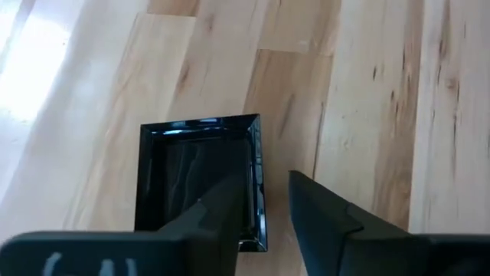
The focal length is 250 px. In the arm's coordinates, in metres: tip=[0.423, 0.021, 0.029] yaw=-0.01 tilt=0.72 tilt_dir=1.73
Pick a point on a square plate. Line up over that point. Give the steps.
Square plate: at (194, 180)
Spot straight below the gripper: (272, 190)
Offset right in the image ≈ -0.037 m
Offset up in the image ≈ 0.004 m
Image right, in the arm's axes = (cos(yaw), sin(yaw)) = (cos(-0.01), sin(-0.01)) = (1.000, -0.010)
Image up, in the arm's axes = (-sin(yaw), cos(yaw)) = (0.010, 1.000)
Move = offset right × image right + offset up × image up = -0.037 × (1.000, -0.010) + 0.004 × (0.010, 1.000) = (-0.037, 0.004) m
New position = tip + move = (0.423, 0.021) + (-0.037, 0.004) = (0.386, 0.025) m
Distance to move = √((-0.037)² + 0.004²) = 0.037 m
Already lined up (within 0.02 m)? 0.037 ≥ 0.02, so no
